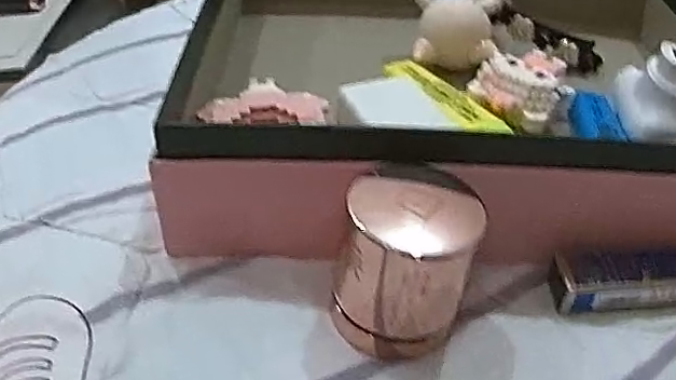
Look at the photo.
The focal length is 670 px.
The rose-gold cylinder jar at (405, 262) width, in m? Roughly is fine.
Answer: 0.04 m
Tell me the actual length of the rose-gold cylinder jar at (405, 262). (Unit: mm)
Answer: 66 mm
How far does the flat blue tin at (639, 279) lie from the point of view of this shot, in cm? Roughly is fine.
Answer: 24 cm
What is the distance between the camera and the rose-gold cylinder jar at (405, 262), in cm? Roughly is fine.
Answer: 20 cm
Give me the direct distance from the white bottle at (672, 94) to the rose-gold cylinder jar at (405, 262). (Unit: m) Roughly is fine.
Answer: 0.18 m
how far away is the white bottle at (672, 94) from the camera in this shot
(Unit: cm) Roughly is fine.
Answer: 29 cm
